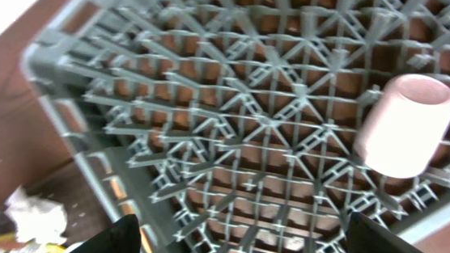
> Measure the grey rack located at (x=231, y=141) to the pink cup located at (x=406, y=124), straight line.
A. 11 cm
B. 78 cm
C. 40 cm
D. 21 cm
D.
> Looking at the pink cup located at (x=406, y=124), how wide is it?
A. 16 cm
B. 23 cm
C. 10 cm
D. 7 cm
D.
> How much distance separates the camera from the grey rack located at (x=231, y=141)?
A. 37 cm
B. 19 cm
A.
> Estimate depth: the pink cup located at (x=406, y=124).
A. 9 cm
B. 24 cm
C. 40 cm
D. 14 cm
B.
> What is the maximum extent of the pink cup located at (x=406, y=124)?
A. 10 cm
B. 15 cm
A.
